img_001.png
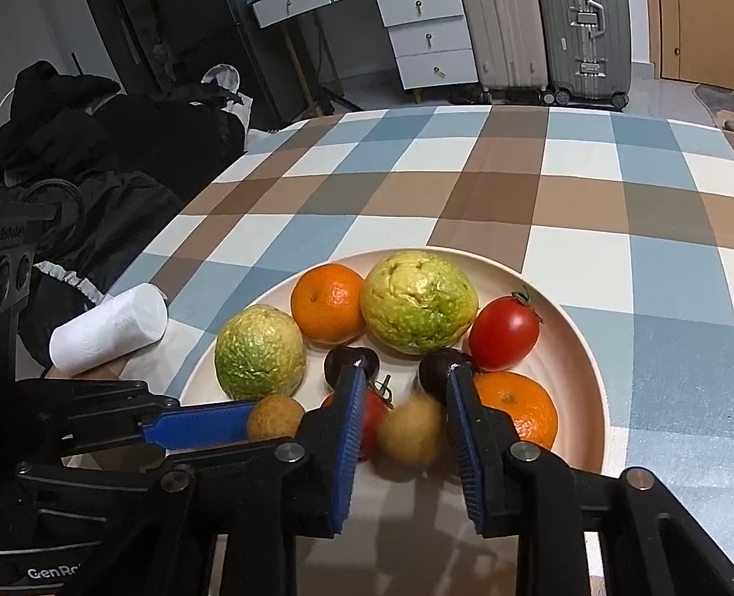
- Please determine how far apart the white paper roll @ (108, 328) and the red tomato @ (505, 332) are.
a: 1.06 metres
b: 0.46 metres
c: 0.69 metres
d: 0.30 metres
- d
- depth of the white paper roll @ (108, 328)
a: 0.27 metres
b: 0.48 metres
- a
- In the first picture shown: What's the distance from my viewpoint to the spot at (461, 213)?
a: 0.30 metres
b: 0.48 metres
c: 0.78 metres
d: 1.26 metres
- a
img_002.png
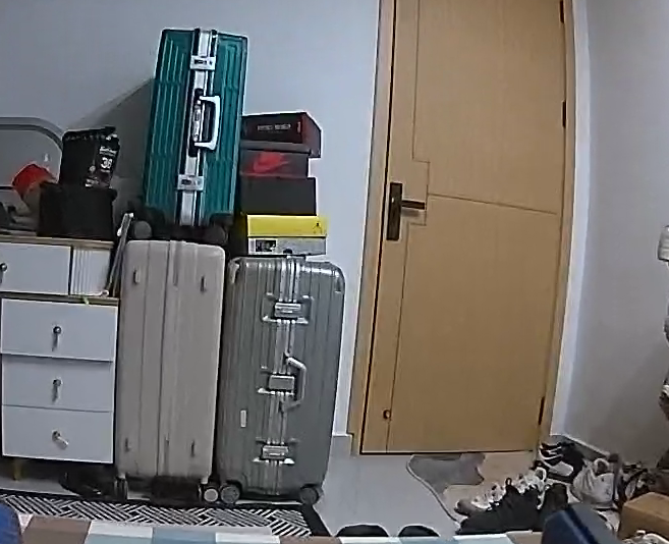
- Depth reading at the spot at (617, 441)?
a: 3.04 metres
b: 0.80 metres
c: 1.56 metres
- a
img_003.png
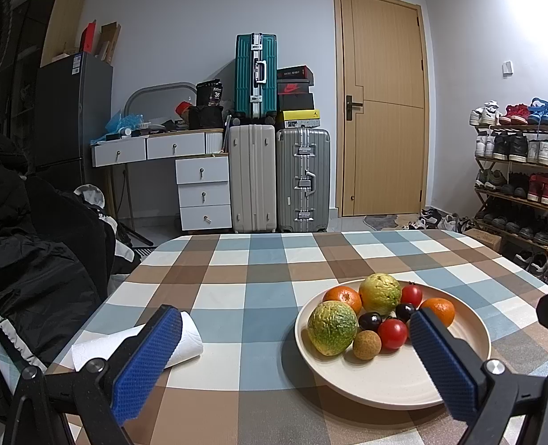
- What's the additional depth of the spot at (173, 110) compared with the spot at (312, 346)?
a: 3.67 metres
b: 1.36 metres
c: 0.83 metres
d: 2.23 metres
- d
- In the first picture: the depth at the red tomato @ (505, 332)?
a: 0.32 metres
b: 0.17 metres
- b
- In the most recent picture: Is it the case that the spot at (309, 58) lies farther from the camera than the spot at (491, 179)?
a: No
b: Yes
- b
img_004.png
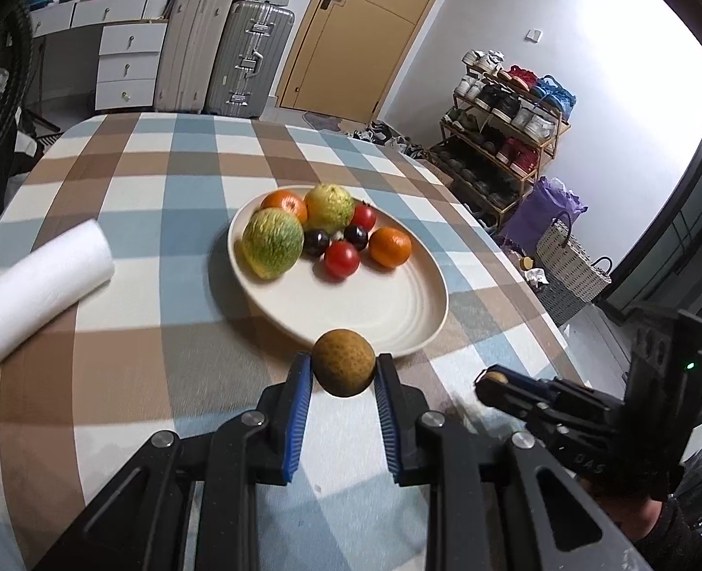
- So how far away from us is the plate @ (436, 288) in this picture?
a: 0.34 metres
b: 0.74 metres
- a
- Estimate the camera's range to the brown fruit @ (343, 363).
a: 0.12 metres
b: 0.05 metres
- a
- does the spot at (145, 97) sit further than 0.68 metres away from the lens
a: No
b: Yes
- b
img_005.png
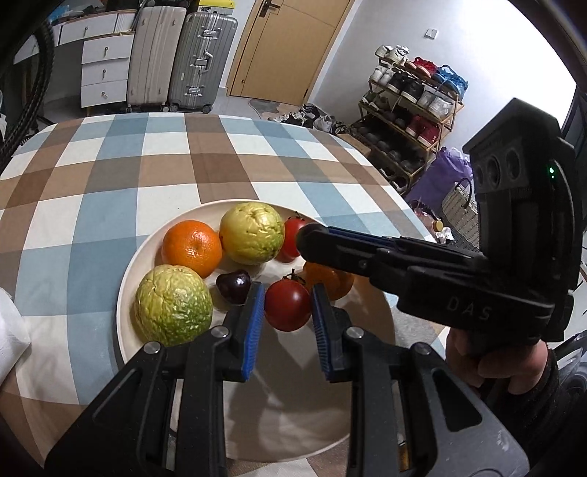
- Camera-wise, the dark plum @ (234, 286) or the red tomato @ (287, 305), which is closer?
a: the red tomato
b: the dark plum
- a
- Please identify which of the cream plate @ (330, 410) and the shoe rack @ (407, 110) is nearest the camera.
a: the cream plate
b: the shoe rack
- a
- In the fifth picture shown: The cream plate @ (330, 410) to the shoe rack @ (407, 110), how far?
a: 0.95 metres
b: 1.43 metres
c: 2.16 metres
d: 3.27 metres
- c
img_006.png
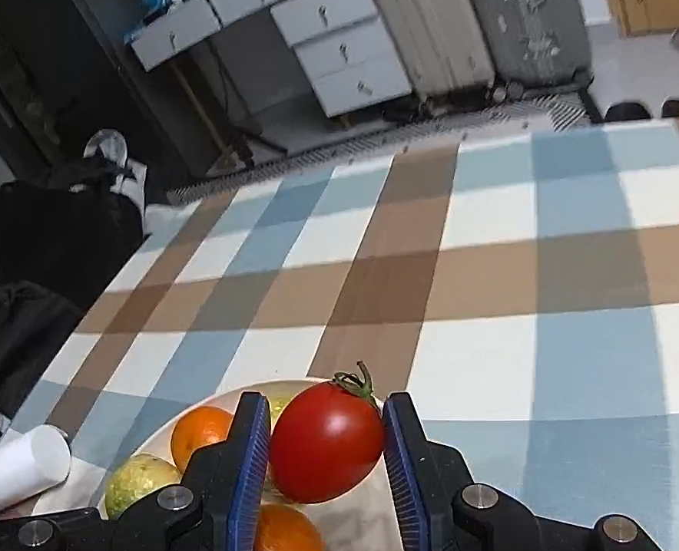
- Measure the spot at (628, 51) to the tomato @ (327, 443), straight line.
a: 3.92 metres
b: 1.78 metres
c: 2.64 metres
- c
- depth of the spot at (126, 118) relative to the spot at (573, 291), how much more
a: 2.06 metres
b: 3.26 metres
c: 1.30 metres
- a
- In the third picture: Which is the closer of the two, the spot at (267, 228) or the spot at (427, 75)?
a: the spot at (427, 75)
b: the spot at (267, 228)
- b
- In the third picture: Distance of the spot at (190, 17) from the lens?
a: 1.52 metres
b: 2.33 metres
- b
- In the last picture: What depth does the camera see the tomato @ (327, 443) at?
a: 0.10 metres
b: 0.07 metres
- a
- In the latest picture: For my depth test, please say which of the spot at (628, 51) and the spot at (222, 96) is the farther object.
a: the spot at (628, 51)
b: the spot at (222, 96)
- b
